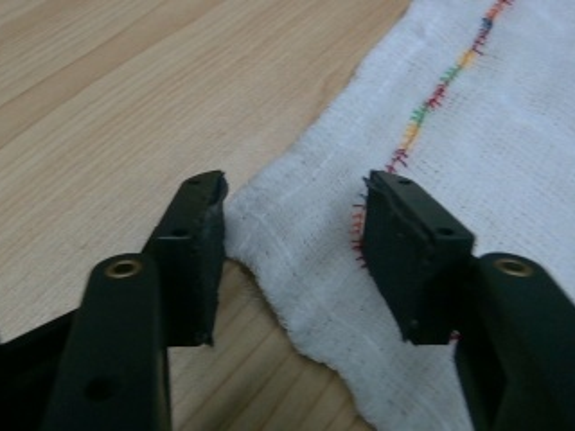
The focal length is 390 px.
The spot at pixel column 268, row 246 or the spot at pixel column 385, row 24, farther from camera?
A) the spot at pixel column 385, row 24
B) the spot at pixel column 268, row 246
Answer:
A)
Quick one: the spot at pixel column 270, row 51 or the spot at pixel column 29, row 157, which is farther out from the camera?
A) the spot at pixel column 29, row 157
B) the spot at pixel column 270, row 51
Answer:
B)
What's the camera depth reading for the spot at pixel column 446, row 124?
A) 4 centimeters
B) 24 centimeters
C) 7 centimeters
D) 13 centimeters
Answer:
D)
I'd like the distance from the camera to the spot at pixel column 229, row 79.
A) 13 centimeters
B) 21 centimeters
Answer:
A)
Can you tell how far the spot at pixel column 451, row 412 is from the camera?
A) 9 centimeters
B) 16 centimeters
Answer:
A)
